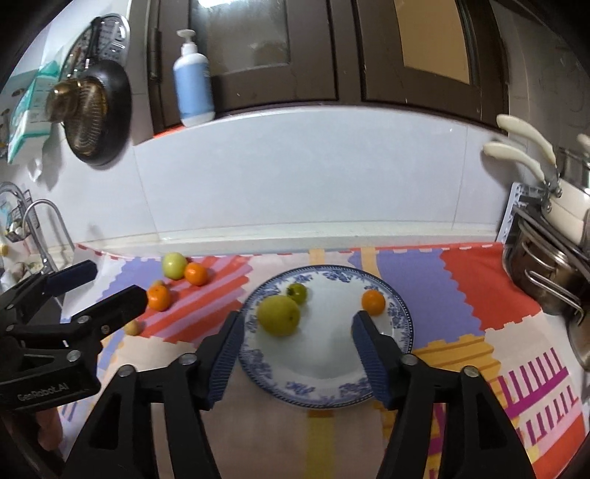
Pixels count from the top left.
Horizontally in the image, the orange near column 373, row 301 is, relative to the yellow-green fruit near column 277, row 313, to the right.
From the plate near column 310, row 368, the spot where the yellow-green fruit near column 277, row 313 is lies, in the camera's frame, 3.5 cm to the left, 5.6 cm up and 2.2 cm forward.
